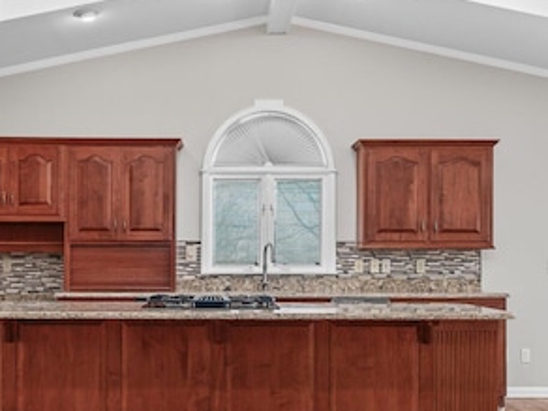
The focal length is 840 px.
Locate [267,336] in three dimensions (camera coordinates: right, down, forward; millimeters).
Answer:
(-34, 693, 4419)

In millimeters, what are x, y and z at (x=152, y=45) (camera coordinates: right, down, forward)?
(-1042, -1373, 7233)

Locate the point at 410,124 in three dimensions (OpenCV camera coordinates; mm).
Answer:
(1175, -696, 7221)

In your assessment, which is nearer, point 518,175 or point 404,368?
point 404,368

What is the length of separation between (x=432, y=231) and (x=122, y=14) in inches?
117

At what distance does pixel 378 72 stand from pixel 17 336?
407cm

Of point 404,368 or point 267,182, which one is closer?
point 404,368

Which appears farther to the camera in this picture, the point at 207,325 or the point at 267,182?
the point at 267,182

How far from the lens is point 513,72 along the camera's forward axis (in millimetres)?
7256

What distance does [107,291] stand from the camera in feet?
22.5

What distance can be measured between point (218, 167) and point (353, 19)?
167 centimetres

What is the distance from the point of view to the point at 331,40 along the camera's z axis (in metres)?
7.29

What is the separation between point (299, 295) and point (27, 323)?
107 inches

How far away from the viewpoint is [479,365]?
14.4 feet

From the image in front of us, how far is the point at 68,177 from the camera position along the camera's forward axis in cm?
684

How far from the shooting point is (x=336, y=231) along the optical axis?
7.12m

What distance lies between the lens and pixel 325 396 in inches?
173

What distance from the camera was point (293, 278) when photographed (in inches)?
279

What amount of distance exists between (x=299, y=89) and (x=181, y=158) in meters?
1.18

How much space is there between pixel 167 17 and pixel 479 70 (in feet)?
8.89

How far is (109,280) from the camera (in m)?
6.95
